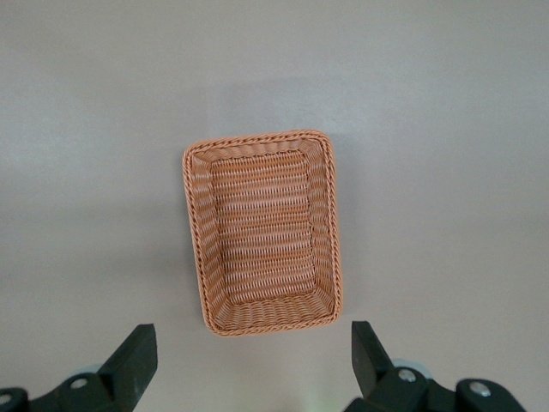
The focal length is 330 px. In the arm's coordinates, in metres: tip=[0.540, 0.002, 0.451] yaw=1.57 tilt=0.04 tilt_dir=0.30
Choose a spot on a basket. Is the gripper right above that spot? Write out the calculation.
Basket: pixel (260, 190)
Going straight down, the gripper lands at: (265, 203)
Gap right in the image ~ -0.009 m
Gap up in the image ~ 0.024 m
Image right, in the arm's axes = (cos(yaw), sin(yaw)) = (cos(1.57), sin(1.57)) = (0.001, 1.000)
Image up, in the arm's axes = (-sin(yaw), cos(yaw)) = (-1.000, 0.001)
Move = gap right * image right + gap up * image up = -0.009 * (0.001, 1.000) + 0.024 * (-1.000, 0.001) = (-0.024, -0.009) m
Goal = tip + move = (0.540, 0.002) + (-0.024, -0.009) = (0.516, -0.007) m
Length of the move = sqrt((-0.024)**2 + (-0.009)**2) = 0.026 m
Lined up (within 0.02 m)? 0.026 >= 0.02, so no
